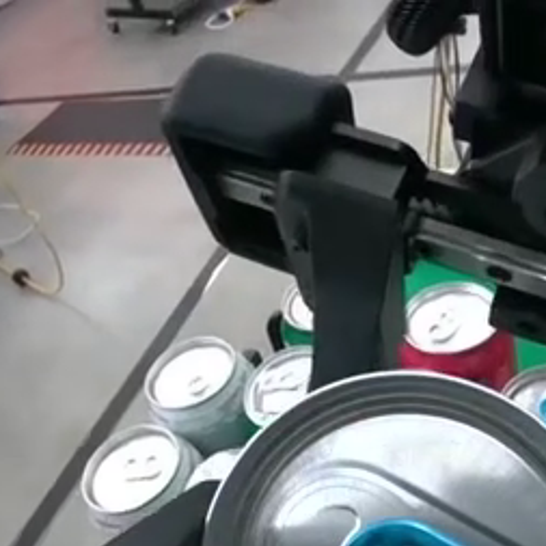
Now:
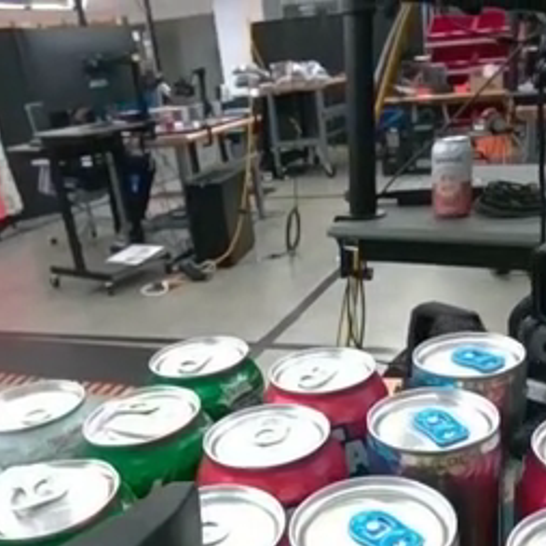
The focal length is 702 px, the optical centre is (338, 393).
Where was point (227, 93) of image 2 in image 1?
out of view
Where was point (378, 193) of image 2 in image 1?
out of view
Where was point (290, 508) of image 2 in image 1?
hidden
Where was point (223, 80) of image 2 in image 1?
out of view
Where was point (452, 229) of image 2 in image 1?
out of view
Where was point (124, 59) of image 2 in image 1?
out of view
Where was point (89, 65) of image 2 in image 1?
out of view
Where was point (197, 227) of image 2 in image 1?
out of view
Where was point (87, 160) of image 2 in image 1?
out of view
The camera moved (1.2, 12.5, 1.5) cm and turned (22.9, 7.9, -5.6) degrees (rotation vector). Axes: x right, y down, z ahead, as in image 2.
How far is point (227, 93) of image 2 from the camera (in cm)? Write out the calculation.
In image 1: out of view, so can't triangulate
Depth by eye ≈ 511.5 cm
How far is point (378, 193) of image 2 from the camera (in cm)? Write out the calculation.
In image 1: out of view, so can't triangulate
Depth by eye ≈ 128.7 cm
